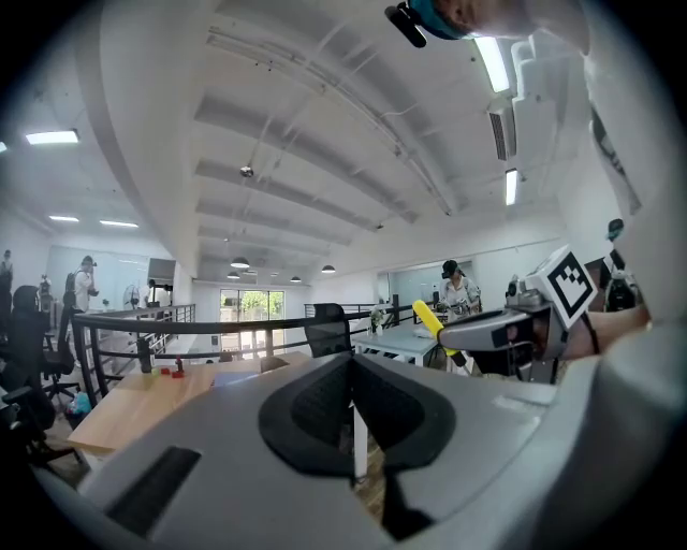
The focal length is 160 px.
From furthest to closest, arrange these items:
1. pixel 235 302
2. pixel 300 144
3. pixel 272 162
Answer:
pixel 235 302
pixel 272 162
pixel 300 144

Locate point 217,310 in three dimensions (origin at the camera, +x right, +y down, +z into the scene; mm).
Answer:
(-5178, 1549, 5459)

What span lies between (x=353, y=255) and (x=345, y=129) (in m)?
4.58

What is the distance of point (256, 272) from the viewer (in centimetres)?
607.5

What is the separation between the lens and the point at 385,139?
6.380 ft

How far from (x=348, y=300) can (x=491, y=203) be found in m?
5.58

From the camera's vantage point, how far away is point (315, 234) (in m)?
5.66

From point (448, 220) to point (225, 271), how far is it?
8.23 m

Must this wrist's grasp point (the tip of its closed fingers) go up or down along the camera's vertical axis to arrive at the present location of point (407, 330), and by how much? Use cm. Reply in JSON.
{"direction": "down", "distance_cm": 68.5}

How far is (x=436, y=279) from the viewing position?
5.01m

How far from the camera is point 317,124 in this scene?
6.246 ft

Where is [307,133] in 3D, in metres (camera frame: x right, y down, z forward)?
(-0.602, -2.206, 2.065)

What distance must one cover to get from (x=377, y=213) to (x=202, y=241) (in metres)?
6.27

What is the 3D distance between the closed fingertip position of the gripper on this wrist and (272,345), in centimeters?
142.7

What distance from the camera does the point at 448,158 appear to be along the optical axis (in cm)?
231.5

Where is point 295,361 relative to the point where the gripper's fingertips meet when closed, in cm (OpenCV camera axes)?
(-36.4, 58.3, 93.8)

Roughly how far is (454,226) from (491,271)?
155.5 cm

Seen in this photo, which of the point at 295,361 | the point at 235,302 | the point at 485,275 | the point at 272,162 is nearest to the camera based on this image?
the point at 295,361

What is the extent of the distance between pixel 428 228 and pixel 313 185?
344.7 cm

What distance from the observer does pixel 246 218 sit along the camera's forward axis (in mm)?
4226

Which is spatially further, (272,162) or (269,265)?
(269,265)

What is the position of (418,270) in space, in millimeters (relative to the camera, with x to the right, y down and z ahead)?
(2585, -93, 5481)

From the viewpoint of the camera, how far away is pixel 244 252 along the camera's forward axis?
19.437ft

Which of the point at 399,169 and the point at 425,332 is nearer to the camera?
the point at 425,332

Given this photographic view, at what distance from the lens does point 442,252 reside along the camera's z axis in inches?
162.35

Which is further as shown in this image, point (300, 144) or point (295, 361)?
point (300, 144)

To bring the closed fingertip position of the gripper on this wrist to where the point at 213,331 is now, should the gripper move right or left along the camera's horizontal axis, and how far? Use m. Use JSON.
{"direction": "left", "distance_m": 0.977}
